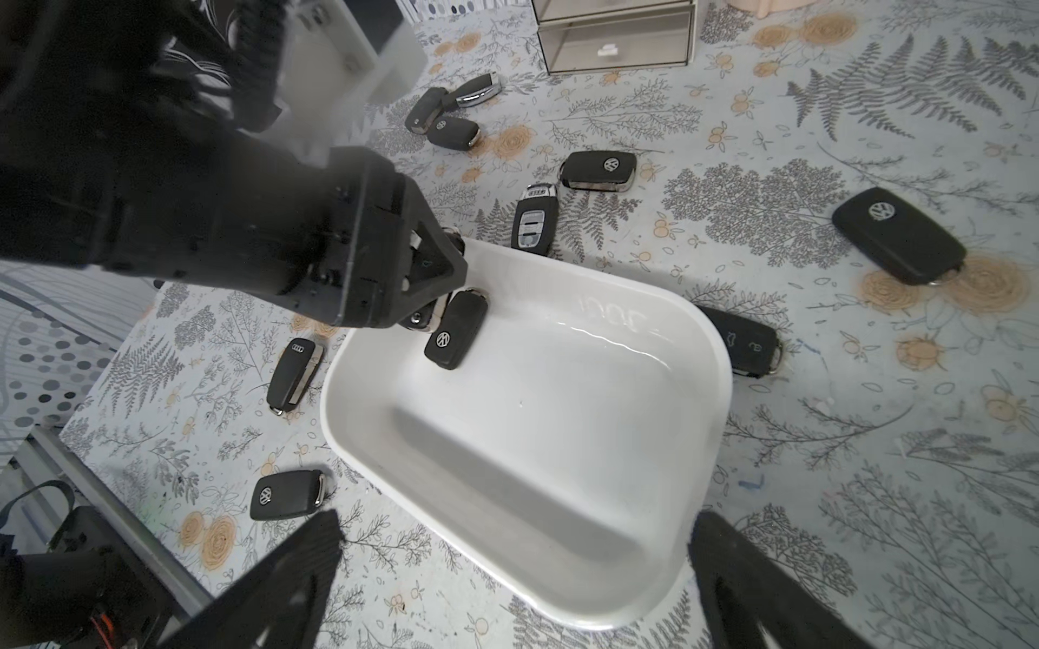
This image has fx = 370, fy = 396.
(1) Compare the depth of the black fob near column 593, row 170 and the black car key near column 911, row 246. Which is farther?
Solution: black fob
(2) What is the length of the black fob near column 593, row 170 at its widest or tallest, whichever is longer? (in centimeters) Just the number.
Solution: 6.6
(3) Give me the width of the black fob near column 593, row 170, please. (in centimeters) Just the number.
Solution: 3.6
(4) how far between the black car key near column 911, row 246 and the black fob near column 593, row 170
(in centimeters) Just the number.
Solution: 21.4
